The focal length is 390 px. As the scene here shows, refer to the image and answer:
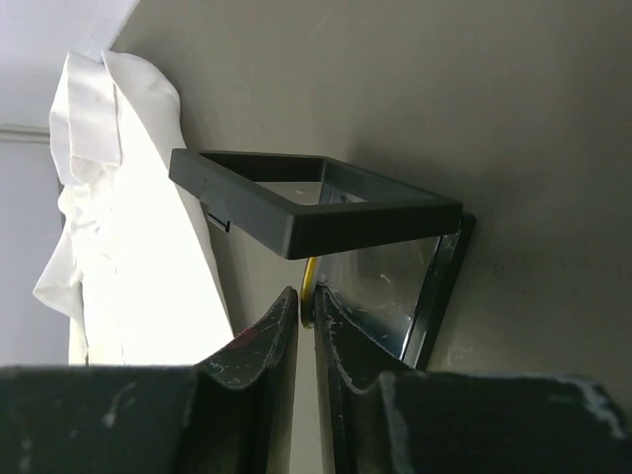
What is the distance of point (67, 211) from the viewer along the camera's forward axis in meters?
0.682

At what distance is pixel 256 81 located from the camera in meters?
0.226

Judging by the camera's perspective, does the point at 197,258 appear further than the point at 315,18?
Yes

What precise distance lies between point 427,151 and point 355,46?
0.061 m

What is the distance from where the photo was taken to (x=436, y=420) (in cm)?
3.1

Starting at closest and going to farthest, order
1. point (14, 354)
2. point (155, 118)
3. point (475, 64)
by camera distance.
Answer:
point (475, 64) → point (155, 118) → point (14, 354)

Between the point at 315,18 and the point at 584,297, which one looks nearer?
the point at 584,297

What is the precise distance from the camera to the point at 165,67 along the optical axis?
329 millimetres

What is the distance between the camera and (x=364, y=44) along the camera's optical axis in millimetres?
162

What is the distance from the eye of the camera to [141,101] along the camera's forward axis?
0.276 metres

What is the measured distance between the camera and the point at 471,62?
12.8 centimetres

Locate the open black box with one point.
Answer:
(316, 202)

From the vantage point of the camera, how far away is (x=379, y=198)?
143mm

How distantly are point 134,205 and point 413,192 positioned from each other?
34.6 cm

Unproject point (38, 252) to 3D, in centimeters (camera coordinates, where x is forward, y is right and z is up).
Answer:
(83.0, -60.3, -2.6)

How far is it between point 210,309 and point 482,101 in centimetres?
21.8

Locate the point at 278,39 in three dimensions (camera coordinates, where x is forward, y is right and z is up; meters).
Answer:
(0.207, -0.020, 0.108)

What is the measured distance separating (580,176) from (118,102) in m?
0.449
